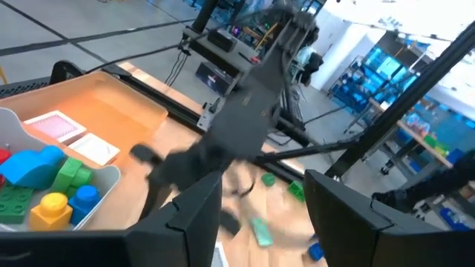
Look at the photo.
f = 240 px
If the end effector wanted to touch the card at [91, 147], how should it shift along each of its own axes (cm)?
27.9 cm left, 11.1 cm down and 30.2 cm forward
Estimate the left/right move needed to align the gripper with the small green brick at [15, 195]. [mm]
299 mm left
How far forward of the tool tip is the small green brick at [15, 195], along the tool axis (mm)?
165 mm
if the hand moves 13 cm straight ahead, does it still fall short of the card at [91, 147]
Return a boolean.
true
